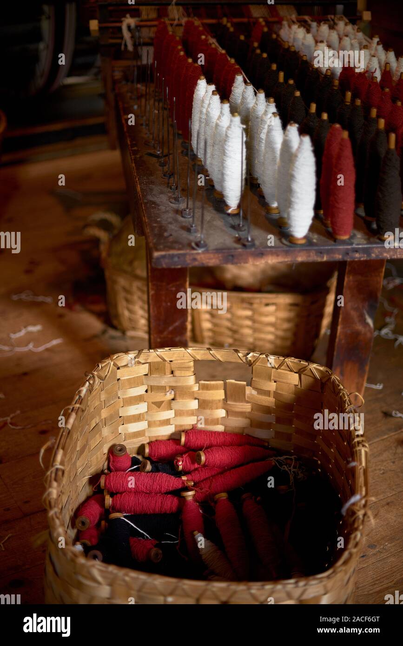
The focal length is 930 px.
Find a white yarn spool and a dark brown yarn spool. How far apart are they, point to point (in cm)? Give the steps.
White yarn spool: at (302, 190), depth ≈ 145.1 cm
Dark brown yarn spool: at (374, 169), depth ≈ 153.5 cm
Gap in the image plane ≈ 13.5 cm
Depth gap = 153.5 - 145.1 = 8.4 cm
Total distance = sqrt(gap in the image plane^2 + depth gap^2) = sqrt(13.5^2 + 8.4^2) = 15.9 cm
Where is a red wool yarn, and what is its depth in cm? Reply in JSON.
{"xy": [342, 190], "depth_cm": 146.6}
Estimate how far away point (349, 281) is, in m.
1.750
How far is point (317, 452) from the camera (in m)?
1.603
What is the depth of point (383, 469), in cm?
177.1
